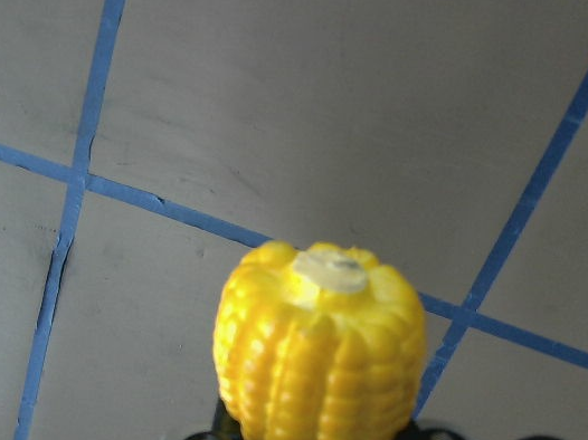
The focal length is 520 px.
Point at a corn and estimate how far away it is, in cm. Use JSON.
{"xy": [320, 340], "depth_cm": 9.9}
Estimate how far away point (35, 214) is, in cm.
31.6
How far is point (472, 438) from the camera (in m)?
0.327
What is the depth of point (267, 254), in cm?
12.2
